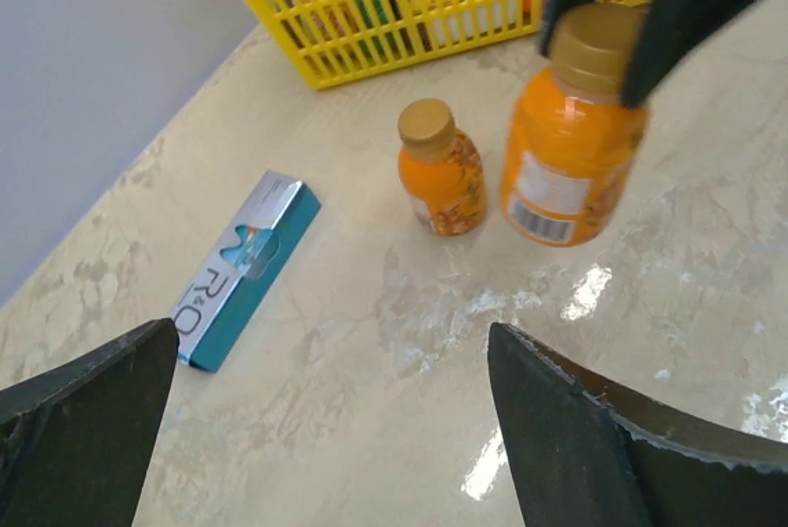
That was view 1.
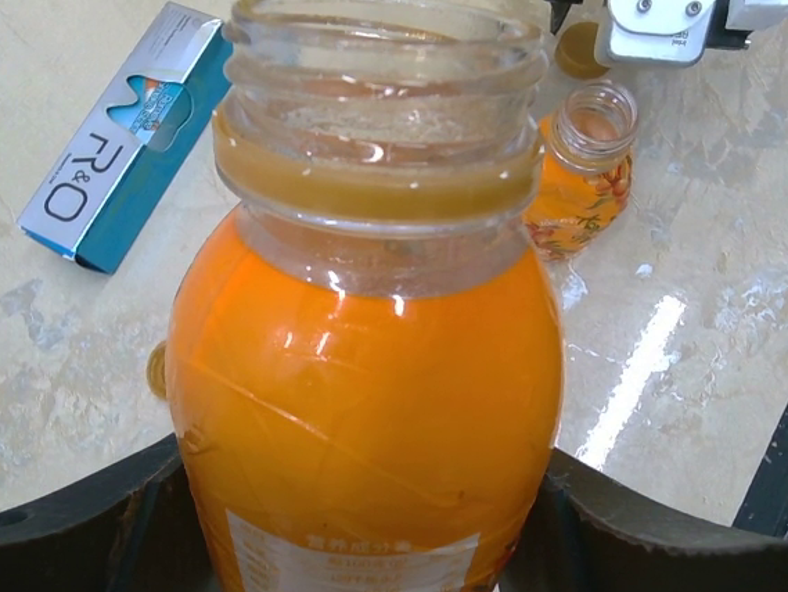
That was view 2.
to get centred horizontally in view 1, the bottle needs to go left.
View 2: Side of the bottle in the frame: right.
